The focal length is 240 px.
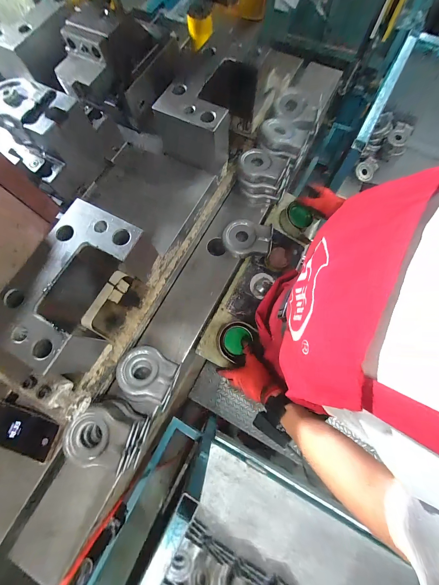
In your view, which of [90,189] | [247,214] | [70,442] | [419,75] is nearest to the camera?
[70,442]

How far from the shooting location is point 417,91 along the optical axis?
878 millimetres

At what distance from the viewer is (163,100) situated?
0.42 meters

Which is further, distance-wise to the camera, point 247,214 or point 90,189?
point 247,214

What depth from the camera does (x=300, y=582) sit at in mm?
711

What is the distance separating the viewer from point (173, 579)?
2.243ft

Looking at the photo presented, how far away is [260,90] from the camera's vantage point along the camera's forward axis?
0.52m

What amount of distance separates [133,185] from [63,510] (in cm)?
65.6

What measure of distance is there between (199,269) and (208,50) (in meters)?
0.43

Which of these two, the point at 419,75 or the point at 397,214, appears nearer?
the point at 397,214

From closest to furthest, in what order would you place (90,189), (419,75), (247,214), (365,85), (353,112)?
(90,189) < (247,214) < (419,75) < (365,85) < (353,112)

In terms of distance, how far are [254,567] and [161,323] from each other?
81.4 cm

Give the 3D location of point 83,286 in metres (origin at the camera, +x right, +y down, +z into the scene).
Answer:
(-0.311, -0.013, 0.539)

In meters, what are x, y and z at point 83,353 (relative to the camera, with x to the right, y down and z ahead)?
(-0.282, 0.127, 0.490)

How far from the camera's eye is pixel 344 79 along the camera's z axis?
690 millimetres

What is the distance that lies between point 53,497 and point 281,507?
2.259 ft

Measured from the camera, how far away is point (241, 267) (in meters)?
0.60

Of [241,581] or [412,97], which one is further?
[412,97]

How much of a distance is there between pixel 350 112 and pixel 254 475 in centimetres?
173.3

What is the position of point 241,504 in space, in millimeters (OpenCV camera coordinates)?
(73, 705, 784)

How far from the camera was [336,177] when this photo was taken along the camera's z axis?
81.4cm

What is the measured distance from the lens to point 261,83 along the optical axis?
510 millimetres

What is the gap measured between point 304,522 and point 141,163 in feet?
3.75
